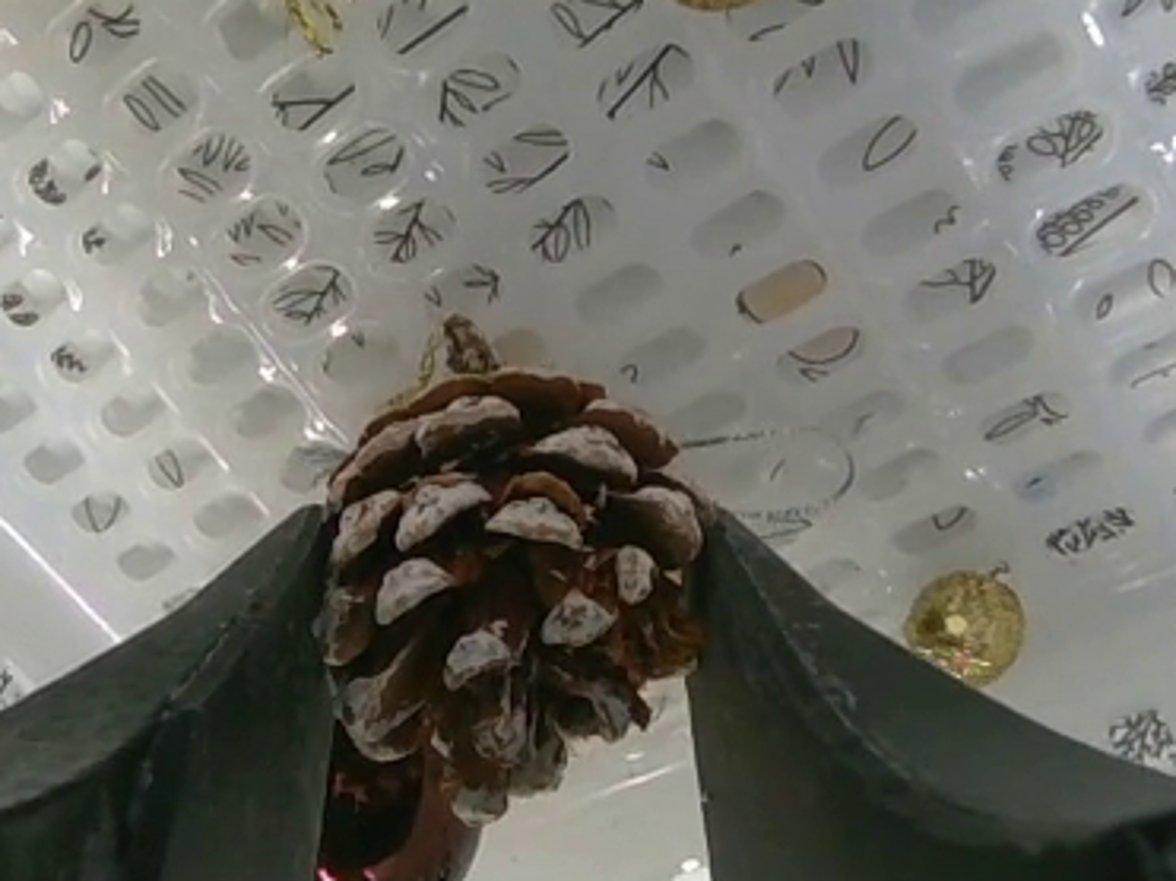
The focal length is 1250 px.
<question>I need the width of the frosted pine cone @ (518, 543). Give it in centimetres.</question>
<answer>Close to 3.9 cm.</answer>
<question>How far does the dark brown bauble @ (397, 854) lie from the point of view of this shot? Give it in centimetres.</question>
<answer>15.2 cm from the camera.</answer>
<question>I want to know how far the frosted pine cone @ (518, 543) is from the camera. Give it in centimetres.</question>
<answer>Depth: 12.5 cm.</answer>
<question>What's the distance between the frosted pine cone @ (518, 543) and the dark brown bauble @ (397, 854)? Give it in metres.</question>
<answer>Estimated: 0.052 m.</answer>
